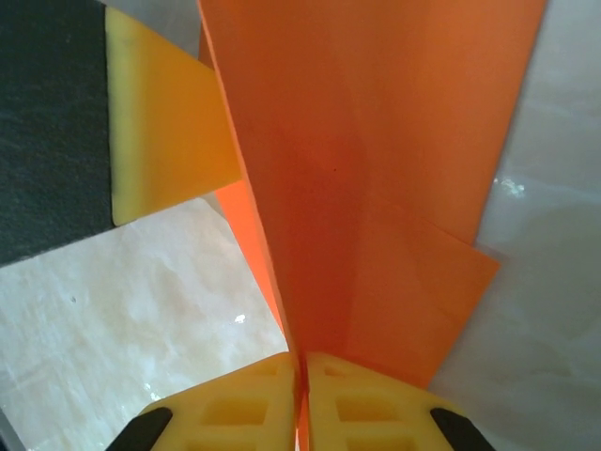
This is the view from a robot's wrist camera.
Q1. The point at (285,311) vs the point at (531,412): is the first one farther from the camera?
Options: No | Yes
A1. Yes

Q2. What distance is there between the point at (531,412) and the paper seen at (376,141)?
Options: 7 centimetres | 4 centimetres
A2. 7 centimetres

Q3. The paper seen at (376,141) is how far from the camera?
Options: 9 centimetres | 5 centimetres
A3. 9 centimetres

